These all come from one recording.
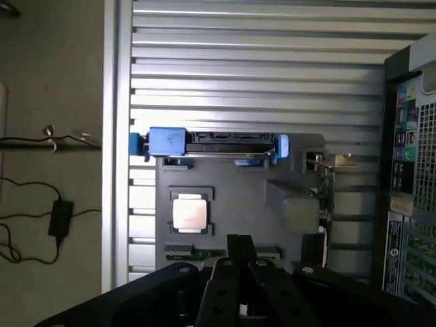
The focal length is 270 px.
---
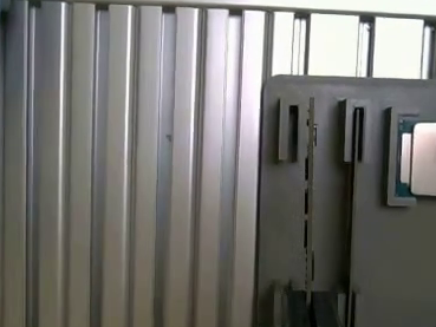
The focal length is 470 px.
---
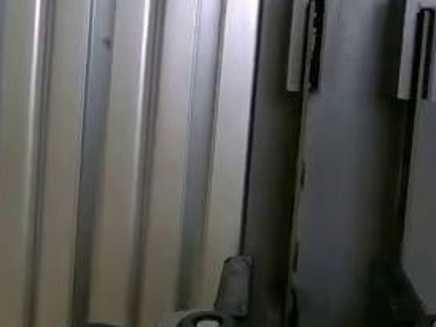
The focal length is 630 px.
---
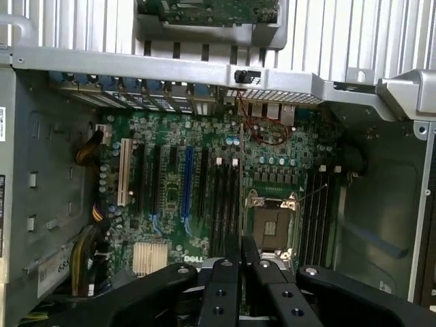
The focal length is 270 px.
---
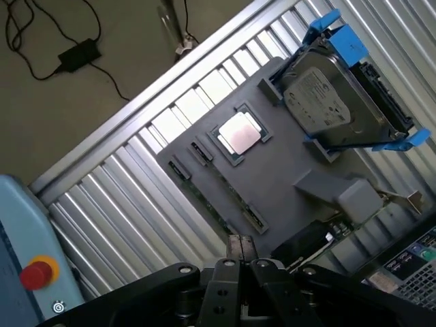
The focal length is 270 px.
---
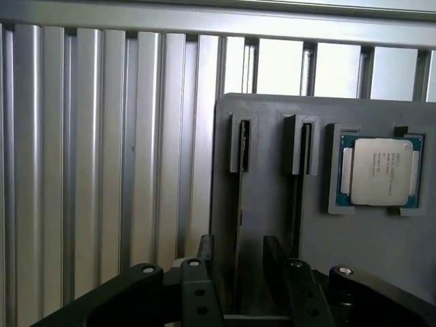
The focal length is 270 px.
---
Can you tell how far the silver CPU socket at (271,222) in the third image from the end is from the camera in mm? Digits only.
363
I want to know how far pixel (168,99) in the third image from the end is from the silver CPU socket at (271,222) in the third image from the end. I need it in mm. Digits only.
211
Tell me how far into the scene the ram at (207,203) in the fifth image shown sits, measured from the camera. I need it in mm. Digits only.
347
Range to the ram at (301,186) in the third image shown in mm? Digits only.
227
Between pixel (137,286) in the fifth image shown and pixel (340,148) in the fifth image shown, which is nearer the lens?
pixel (137,286) in the fifth image shown
